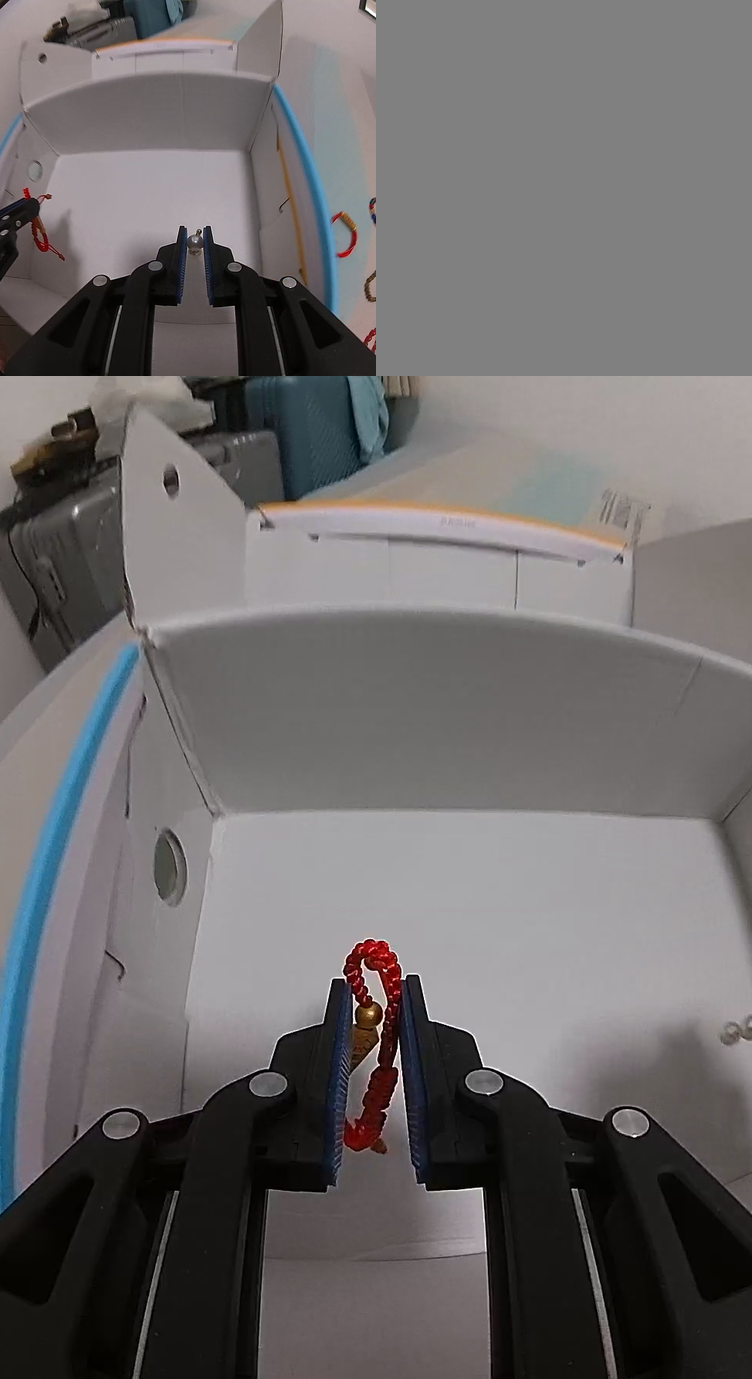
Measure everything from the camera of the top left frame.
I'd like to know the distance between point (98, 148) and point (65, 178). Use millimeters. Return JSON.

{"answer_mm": 75}

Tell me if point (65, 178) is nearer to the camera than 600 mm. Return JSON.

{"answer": true}

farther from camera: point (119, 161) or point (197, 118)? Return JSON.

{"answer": "point (119, 161)"}

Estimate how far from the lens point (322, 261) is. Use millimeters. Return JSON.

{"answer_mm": 75}

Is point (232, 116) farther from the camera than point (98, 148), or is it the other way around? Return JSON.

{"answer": "point (98, 148)"}

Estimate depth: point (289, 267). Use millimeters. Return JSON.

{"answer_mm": 114}

